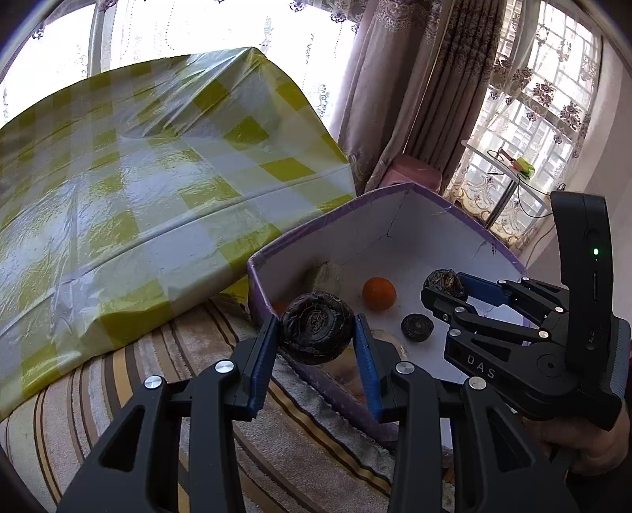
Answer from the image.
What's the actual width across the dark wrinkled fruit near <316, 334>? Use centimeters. 3.6 centimeters
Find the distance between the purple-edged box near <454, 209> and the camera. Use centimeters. 33.4 centimeters
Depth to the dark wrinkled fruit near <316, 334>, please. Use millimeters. 114 millimeters
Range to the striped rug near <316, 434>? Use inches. 4.9 inches
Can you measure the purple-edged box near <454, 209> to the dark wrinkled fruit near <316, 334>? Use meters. 0.330 meters
